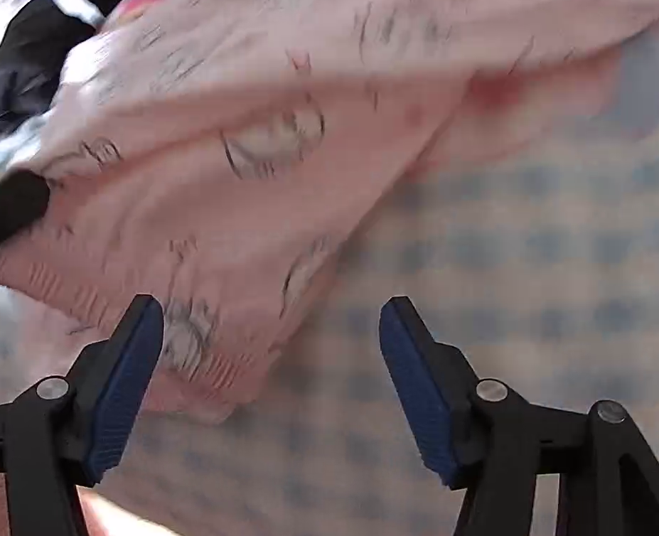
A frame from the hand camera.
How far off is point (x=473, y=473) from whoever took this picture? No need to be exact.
about 7 centimetres
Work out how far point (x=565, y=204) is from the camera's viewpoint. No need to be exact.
about 16 centimetres
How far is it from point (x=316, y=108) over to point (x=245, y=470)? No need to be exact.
about 18 centimetres
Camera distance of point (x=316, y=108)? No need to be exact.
about 20 centimetres
